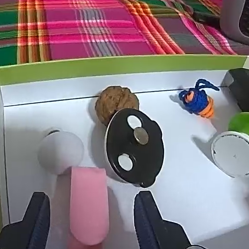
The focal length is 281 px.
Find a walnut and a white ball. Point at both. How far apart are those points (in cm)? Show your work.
Walnut: at (116, 100), depth: about 17.3 cm
White ball: at (59, 150), depth: about 14.8 cm
Difference across the image: about 4.3 cm
Depth difference = 17.3 - 14.8 = 2.5 cm
Distance = sqrt(difference across the image^2 + depth difference^2) = sqrt(4.3^2 + 2.5^2) = 5.0 cm
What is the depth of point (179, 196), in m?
0.157
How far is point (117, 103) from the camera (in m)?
0.172
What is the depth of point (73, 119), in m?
0.190
